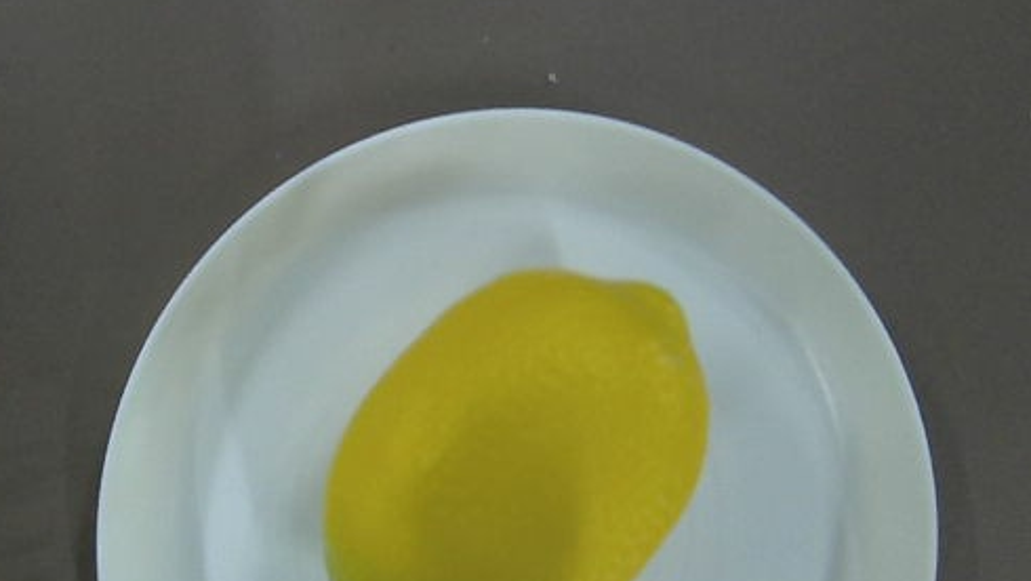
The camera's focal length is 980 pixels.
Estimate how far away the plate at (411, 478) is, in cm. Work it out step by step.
True size ≈ 18.7 cm
Endpoints: (104, 478), (931, 478)
Size in the image = 931 - 104 = 827 px
Depth = focal length · true size / size in the image = 980 · 18.7 / 827 = 22.2 cm
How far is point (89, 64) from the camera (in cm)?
23.7
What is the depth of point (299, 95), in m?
0.24
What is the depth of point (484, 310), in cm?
20.0
